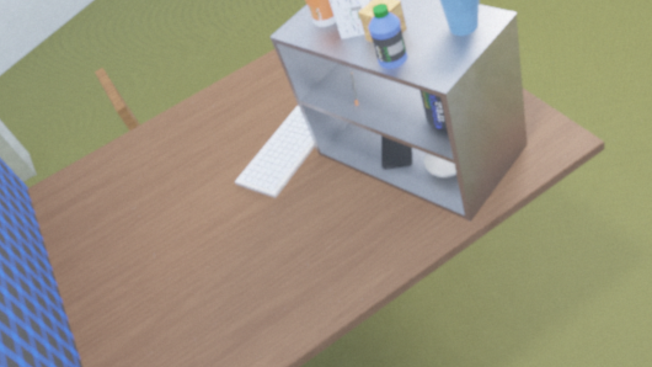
the depth at the surface at (x=500, y=149)?
1) 10.1 feet 2) 48.6 feet 3) 22.2 feet 4) 4.6 feet
4) 4.6 feet

the depth at the cup seen at (x=459, y=4)?
1) 2.2 feet 2) 3.9 feet
2) 3.9 feet

the depth at the bottle seen at (x=386, y=37)?
1) 3.9 feet 2) 0.6 feet 3) 2.0 feet 4) 1.1 feet
1) 3.9 feet

the depth at the surface at (x=428, y=46)?
1) 7.6 feet 2) 2.2 feet 3) 14.0 feet 4) 4.1 feet
4) 4.1 feet

the depth at the surface at (x=644, y=301)?
1) 3.6 feet 2) 13.5 feet 3) 6.9 feet
3) 6.9 feet

the depth at the surface at (x=293, y=81)?
1) 8.4 feet 2) 24.1 feet 3) 14.2 feet 4) 4.9 feet
4) 4.9 feet

The cup seen at (x=459, y=4) and the bottle seen at (x=386, y=37): distance?
1) 0.5 feet 2) 0.8 feet 3) 1.3 feet
1) 0.5 feet

